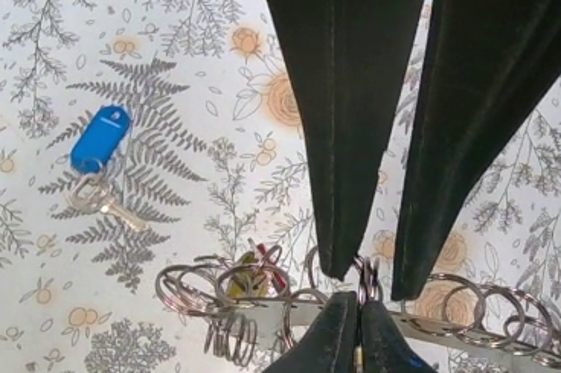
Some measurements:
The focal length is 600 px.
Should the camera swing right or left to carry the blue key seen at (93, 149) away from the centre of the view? Right.
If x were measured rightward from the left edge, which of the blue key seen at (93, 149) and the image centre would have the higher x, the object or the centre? The centre.
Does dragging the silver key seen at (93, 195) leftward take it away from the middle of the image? Yes.
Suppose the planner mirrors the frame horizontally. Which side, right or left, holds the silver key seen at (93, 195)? Right.
